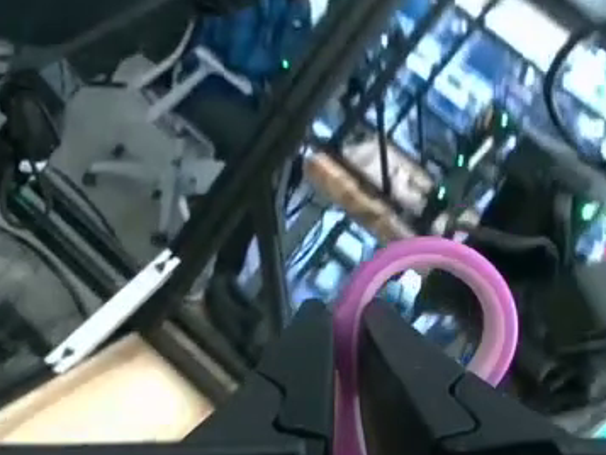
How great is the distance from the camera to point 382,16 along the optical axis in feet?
1.521

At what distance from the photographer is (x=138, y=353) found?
580 mm

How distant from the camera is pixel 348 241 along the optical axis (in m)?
2.859

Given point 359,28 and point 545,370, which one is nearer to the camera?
point 545,370

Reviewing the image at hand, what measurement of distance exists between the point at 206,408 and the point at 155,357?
77 mm

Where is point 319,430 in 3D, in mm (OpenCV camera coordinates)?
(2, 22, 60)

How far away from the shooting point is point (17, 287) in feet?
3.435

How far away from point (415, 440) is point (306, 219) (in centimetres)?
156.9

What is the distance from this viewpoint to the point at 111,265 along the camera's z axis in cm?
63.4

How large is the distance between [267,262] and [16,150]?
0.321m

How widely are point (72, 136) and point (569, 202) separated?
8.421ft

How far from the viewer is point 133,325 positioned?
592 mm

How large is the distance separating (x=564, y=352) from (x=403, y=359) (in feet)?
0.793

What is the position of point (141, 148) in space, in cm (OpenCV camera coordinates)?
(-82.7, -40.4, 284.5)

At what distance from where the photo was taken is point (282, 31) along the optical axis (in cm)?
179.9

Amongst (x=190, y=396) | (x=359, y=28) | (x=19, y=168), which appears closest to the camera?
(x=359, y=28)

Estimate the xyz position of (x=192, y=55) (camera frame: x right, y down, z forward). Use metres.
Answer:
(-0.398, -0.620, 2.002)

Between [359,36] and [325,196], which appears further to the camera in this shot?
[325,196]

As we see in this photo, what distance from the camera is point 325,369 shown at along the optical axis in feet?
0.246

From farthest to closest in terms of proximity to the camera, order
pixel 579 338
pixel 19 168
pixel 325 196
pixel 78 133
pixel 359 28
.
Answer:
1. pixel 78 133
2. pixel 325 196
3. pixel 19 168
4. pixel 359 28
5. pixel 579 338

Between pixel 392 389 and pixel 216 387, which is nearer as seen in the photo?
pixel 392 389

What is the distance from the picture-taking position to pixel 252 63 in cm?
186.0

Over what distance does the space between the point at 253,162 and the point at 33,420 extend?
0.948ft
